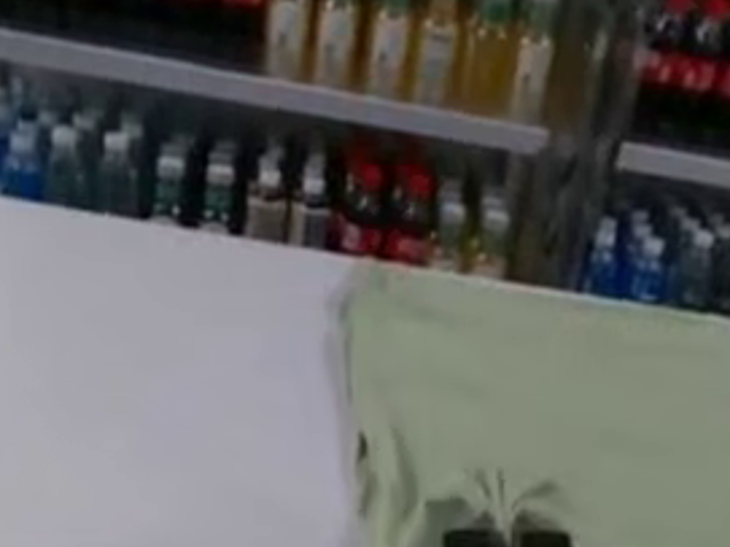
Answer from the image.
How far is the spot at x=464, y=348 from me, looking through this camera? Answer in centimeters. 45.4cm
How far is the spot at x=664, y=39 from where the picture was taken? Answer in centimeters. 127.6cm
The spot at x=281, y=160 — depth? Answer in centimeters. 142.1cm
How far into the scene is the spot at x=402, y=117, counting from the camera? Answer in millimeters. 1277mm
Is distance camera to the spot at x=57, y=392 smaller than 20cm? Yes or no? No
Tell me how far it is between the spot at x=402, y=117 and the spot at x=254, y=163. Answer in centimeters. 28.1cm
